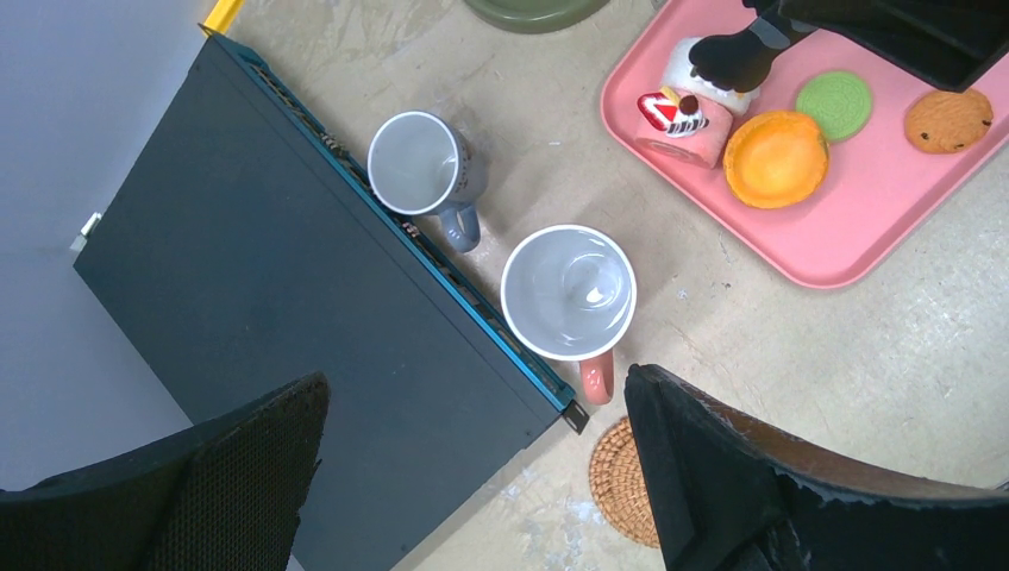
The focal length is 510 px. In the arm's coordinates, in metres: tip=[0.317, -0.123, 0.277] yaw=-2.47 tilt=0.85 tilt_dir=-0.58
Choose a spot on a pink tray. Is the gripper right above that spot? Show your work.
Pink tray: at (828, 237)
Spot straight below the gripper: (597, 319)
Gap right in the picture: about 0.145 m
Gap up in the picture: about 0.055 m
Picture right, in the arm's axes = (cos(yaw), sin(yaw)) = (cos(-2.47), sin(-2.47)) = (-0.783, -0.622)
Picture up, in the arm's axes = (-sin(yaw), cos(yaw)) = (0.622, -0.783)
Move = gap right * picture right + gap up * picture up = 0.145 * (-0.783, -0.622) + 0.055 * (0.622, -0.783) = (-0.079, -0.133) m
New position = tip + move = (0.317, -0.123) + (-0.079, -0.133) = (0.238, -0.256) m
Length of the move = sqrt((-0.079)^2 + (-0.133)^2) = 0.155 m
Lined up (within 0.02 m)? 0.155 >= 0.02, so no
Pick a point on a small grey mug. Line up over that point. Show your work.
Small grey mug: at (425, 165)
Spot straight below the gripper: (597, 319)
Gap right in the picture: about -0.119 m
Gap up in the picture: about 0.102 m
Picture right, in the arm's axes = (cos(yaw), sin(yaw)) = (cos(-2.47), sin(-2.47)) = (-0.783, -0.622)
Picture up, in the arm's axes = (-sin(yaw), cos(yaw)) = (0.622, -0.783)
Move = gap right * picture right + gap up * picture up = -0.119 * (-0.783, -0.622) + 0.102 * (0.622, -0.783) = (0.157, -0.006) m
New position = tip + move = (0.317, -0.123) + (0.157, -0.006) = (0.474, -0.129) m
Length of the move = sqrt(0.157^2 + (-0.006)^2) = 0.157 m
Lined up before the move (within 0.02 m)? 0.157 >= 0.02, so no
